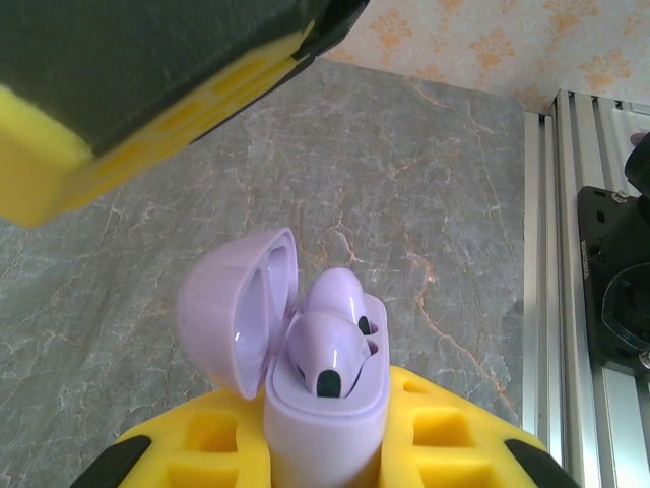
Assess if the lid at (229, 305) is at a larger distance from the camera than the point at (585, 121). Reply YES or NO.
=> NO
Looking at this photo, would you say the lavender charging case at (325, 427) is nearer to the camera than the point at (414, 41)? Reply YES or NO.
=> YES
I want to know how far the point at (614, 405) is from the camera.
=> approx. 26.9 cm
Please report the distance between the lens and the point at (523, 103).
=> approx. 57.2 cm
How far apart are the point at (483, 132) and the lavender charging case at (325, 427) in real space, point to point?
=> approx. 48.4 cm
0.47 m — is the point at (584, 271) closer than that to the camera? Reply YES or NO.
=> YES
